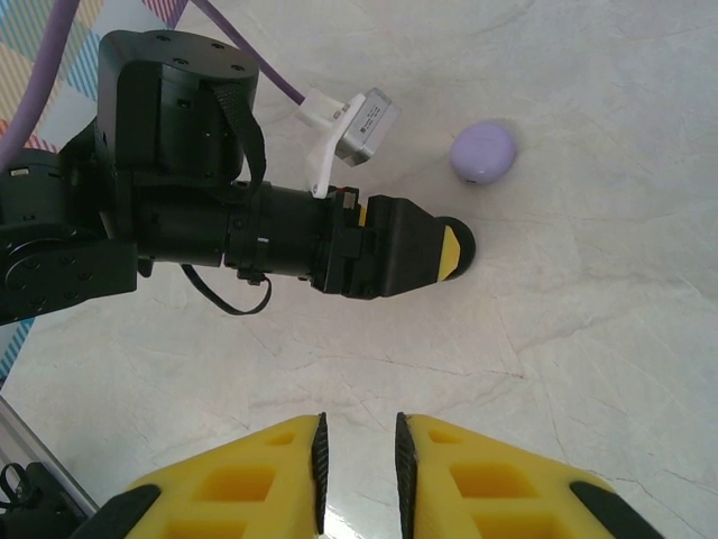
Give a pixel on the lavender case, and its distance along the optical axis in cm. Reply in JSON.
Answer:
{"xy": [484, 152], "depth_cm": 33.7}

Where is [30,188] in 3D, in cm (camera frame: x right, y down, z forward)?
(-14.6, -3.8, 19.8)

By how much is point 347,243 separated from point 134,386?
1.145 feet

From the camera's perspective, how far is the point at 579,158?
1.047 feet

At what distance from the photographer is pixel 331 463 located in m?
0.341

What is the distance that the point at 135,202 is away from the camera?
0.226 m

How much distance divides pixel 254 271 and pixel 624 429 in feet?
0.786

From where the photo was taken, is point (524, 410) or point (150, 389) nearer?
point (524, 410)

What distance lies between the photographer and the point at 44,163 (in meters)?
0.211

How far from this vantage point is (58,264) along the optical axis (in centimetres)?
19.9

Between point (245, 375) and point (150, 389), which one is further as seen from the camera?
point (150, 389)

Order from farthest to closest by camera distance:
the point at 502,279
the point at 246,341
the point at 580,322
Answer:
the point at 246,341, the point at 502,279, the point at 580,322

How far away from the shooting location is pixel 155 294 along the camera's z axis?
0.503m

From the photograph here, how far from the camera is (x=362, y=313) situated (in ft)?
1.203

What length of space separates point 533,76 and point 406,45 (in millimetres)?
137

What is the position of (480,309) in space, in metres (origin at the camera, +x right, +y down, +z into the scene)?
(0.093, 0.028, 0.322)

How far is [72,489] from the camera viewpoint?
47.2 centimetres

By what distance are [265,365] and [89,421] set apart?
0.253 metres
